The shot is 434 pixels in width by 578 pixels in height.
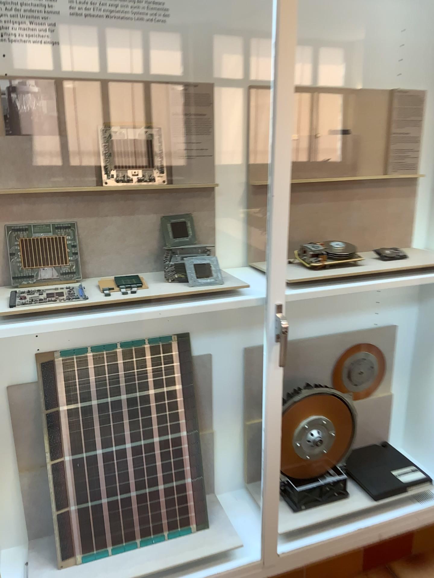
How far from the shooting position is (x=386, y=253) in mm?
1802

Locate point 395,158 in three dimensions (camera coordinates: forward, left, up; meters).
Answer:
(1.83, -0.68, 0.47)

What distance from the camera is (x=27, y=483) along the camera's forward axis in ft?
5.52

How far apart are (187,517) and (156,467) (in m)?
0.22

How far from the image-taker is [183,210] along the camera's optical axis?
161cm

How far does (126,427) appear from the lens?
1.68 meters

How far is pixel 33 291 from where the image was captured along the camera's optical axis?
1.34 meters

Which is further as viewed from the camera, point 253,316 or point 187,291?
point 253,316

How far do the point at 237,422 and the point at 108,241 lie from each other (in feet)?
2.93

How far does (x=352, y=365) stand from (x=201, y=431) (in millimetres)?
702

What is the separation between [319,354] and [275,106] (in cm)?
106

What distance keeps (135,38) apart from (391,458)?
189 cm

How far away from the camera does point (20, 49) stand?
1361 millimetres

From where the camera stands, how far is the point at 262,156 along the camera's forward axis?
1.66 metres

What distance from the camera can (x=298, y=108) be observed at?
1684 millimetres

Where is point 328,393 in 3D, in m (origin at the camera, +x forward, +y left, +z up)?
(1.87, -0.43, -0.43)

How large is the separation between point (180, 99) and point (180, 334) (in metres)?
0.80

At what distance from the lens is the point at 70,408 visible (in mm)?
1621

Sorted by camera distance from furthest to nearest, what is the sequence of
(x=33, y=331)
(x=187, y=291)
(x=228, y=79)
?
(x=228, y=79) → (x=187, y=291) → (x=33, y=331)

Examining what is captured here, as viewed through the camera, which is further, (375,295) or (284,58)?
(375,295)

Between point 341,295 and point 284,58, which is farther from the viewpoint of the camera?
point 341,295

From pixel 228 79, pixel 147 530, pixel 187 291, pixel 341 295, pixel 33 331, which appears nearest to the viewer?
pixel 33 331

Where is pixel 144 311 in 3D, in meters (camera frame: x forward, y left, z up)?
(1.34, 0.20, -0.08)
